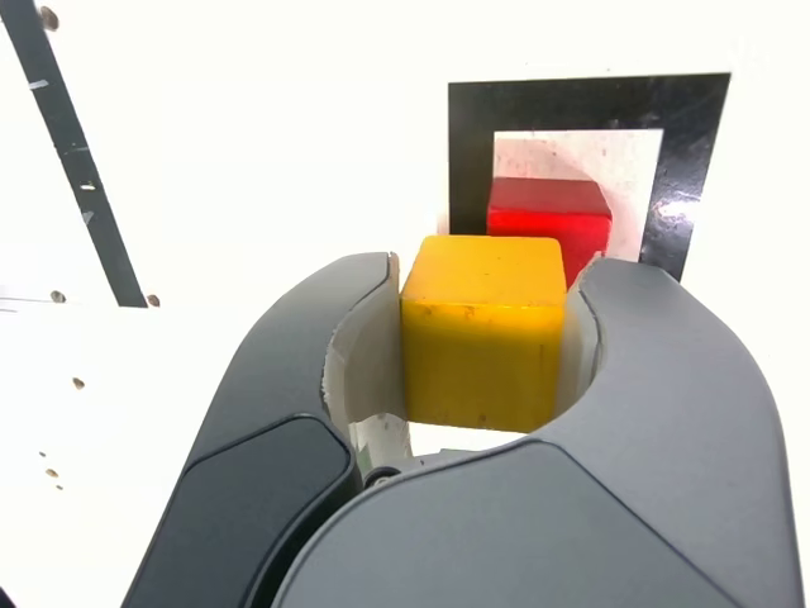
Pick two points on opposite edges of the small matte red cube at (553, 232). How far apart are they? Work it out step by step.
Real size ≈ 3.8 cm
Edges: (488, 230), (609, 235)
Apparent size = √((609 - 488)² + (235 - 230)²) = 121 px
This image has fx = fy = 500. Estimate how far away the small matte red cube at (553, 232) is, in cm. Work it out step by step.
Distance from the camera = focal length × real size / apparent size = 500 × 3.8 / 121 = 15.7 cm
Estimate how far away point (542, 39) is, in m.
0.17
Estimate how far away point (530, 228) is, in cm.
16.2
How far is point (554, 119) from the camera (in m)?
0.19
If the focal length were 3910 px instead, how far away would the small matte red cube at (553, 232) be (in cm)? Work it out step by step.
Distance from the camera = focal length × real size / apparent size = 3910 × 3.8 / 121 = 122.8 cm
